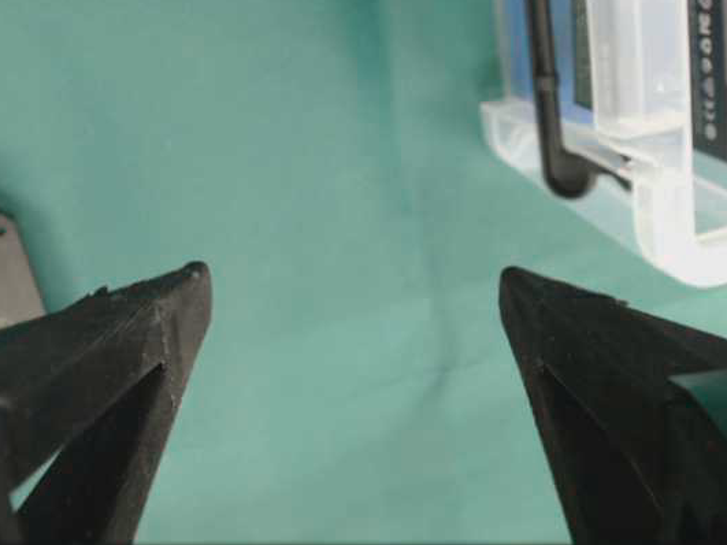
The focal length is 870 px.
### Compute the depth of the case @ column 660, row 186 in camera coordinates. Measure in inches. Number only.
11.0

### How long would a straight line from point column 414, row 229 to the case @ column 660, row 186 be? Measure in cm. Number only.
17.4

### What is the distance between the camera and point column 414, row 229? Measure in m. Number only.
0.439

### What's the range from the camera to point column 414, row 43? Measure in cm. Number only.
40.4

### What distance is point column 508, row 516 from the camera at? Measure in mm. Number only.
524

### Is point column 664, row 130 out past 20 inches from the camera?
Nope.

